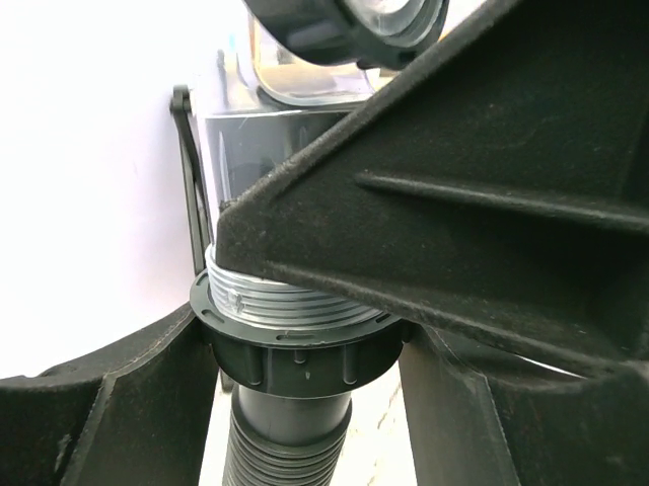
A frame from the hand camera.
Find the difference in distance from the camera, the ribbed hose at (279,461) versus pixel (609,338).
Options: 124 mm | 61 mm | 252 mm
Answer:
61 mm
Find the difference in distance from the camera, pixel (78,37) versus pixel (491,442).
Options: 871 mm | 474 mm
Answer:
474 mm
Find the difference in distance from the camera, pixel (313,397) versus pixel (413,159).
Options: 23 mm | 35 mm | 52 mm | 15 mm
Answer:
35 mm
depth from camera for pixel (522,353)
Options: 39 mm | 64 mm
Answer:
64 mm
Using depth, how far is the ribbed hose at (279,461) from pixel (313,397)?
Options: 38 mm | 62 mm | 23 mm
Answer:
38 mm
